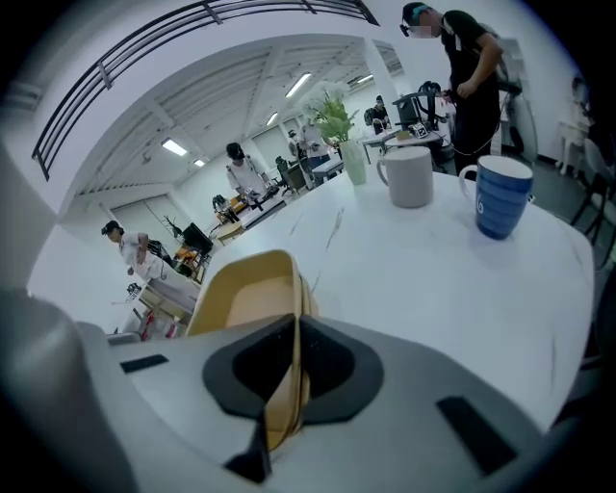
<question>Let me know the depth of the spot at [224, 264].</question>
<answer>About 41.1 centimetres.</answer>
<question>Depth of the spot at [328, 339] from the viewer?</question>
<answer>About 7.3 centimetres.</answer>
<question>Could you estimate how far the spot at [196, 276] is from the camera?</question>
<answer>About 286.8 centimetres.</answer>
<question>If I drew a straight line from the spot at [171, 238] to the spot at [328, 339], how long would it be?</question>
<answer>About 499.4 centimetres.</answer>
